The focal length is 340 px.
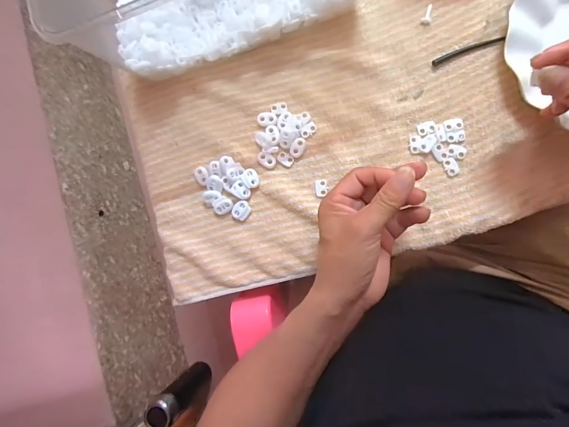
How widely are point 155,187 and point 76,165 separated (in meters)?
0.78

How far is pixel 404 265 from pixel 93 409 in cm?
166.8

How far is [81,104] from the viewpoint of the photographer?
98.5 cm

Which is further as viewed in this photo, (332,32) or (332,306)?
(332,32)

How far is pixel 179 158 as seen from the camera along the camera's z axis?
39.2 centimetres

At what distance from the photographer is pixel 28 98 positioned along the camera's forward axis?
3.814ft

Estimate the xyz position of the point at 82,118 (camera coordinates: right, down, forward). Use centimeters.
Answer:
(-59.6, -28.1, 99.5)

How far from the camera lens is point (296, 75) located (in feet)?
1.27

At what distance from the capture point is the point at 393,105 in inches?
14.31

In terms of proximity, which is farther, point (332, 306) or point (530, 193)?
point (530, 193)

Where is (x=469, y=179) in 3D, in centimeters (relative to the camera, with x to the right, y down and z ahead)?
(19.1, -3.5, 34.7)

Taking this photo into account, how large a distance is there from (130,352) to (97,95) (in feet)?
2.48

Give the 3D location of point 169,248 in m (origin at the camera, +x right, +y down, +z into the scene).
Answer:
(-0.132, 0.040, 0.387)

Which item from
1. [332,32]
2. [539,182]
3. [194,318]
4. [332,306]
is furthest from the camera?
[194,318]

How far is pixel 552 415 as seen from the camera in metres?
0.23

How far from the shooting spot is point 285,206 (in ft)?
1.22

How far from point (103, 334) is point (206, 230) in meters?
0.74

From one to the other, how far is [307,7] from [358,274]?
0.28 meters

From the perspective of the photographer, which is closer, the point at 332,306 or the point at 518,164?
the point at 332,306

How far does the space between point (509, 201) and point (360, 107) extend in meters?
0.18

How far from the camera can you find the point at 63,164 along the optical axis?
1.02m

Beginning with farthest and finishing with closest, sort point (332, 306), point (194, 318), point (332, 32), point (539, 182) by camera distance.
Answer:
point (194, 318)
point (332, 32)
point (539, 182)
point (332, 306)

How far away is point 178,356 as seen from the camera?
2.904 feet
